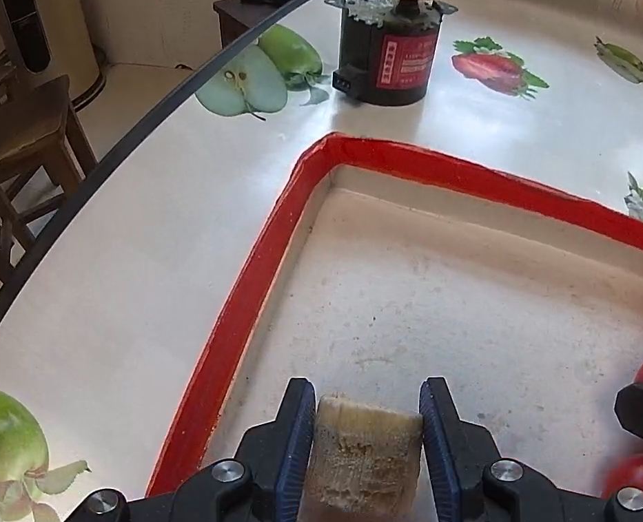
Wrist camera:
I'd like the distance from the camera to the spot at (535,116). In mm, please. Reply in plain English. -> Close to 242 mm.
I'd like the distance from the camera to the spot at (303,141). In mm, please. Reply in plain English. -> Close to 217 mm.
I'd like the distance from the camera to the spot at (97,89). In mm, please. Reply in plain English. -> Close to 1570 mm.
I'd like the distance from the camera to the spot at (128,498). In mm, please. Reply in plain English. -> Close to 118 mm.
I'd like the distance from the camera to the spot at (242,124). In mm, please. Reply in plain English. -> Close to 213 mm.
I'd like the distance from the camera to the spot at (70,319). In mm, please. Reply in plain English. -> Close to 144 mm.
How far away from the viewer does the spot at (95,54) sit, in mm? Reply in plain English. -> It's roughly 1644 mm from the lens.
